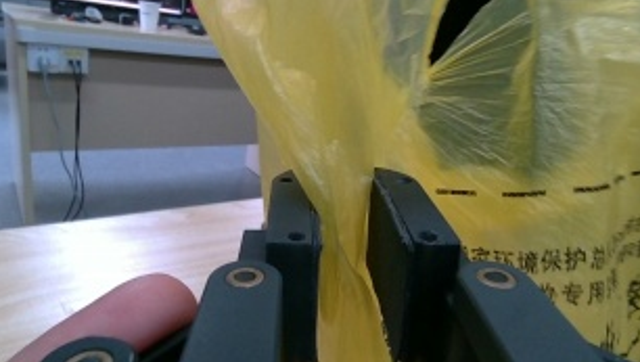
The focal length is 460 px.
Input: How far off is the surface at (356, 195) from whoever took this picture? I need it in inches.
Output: It's about 4.4 in away.
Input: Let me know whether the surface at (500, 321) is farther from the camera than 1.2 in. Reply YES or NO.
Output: YES
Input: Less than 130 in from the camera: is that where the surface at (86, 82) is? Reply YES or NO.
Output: YES
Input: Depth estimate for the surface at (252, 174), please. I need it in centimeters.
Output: 245.2 cm, roughly.
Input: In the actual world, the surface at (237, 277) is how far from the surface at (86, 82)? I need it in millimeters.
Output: About 1585 mm, straight-line.
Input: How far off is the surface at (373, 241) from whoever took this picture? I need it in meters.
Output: Roughly 0.102 m.
